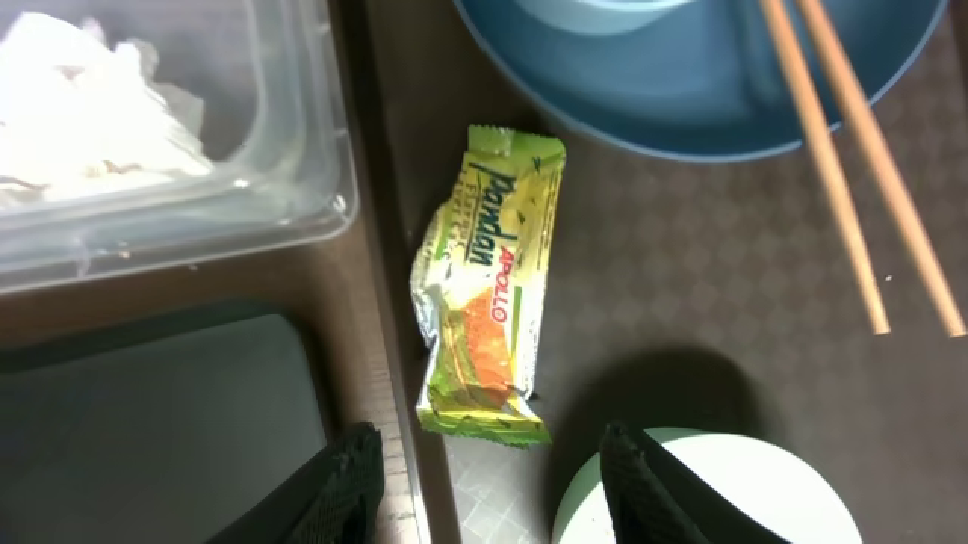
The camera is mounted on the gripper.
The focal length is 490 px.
> What would the camera-frame (x right, y down, z forward) coordinates of the yellow-green snack wrapper be, in mm, if you shifted the origin to the gripper's fingertips?
-3, -32, 116
> Starting at the gripper's fingertips, how far do you go along each camera axis (x right, y down, z forward) to get to the white tissue? Answer in mm as x, y, z.
-139, -83, 79
